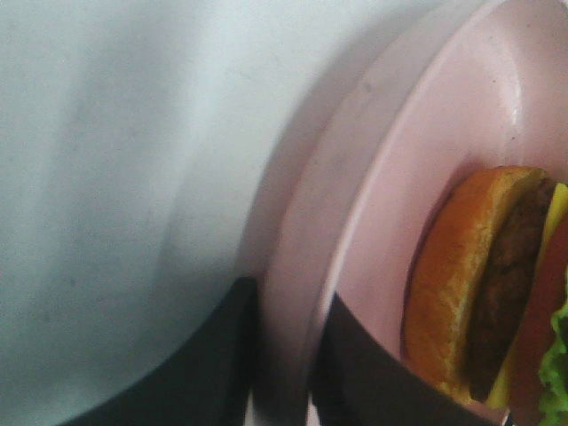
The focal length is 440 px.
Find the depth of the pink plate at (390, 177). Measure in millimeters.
144 millimeters
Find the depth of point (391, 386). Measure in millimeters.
71 millimeters
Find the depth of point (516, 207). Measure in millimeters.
163 millimeters
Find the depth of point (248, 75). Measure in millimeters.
104 millimeters
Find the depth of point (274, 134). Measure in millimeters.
114 millimeters
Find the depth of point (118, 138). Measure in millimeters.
88 millimeters
